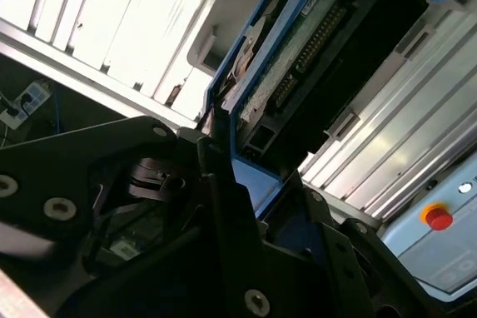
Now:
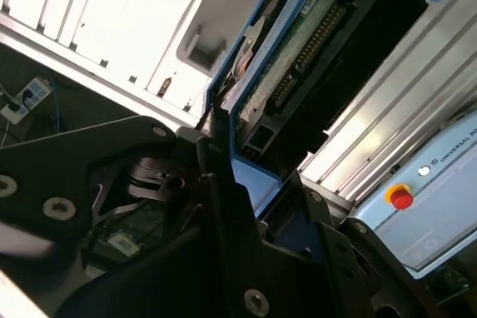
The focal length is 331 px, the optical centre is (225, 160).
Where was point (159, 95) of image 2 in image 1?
[167, 104]
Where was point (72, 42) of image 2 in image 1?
[69, 45]
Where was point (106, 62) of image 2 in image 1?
[107, 68]
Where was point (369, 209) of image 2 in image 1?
[401, 228]
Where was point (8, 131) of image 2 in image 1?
[7, 136]
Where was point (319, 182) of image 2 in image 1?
[343, 199]
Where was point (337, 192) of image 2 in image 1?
[363, 209]
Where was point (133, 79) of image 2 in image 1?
[138, 87]
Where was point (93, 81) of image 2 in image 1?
[93, 89]
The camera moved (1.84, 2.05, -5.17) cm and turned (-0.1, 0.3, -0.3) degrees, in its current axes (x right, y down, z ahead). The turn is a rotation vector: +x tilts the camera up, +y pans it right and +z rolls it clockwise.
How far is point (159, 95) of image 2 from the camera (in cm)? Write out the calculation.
Same point in image 1: (167, 104)
Lens distortion: small
With the camera's turn undone = (167, 104) rotated by (0.1, -0.3, 0.3) degrees = (165, 103)
Parallax in y = 103 − 95 = 8 px, too small to triangulate
Depth by eye ≈ 44.4 cm
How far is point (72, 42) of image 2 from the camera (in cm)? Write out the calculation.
Same point in image 1: (69, 45)
Lens distortion: small
With the camera's turn undone = (69, 45) rotated by (0.1, -0.3, 0.3) degrees = (67, 43)
Parallax in x = 67 − 72 = -5 px, too small to triangulate
Depth by eye ≈ 40.4 cm
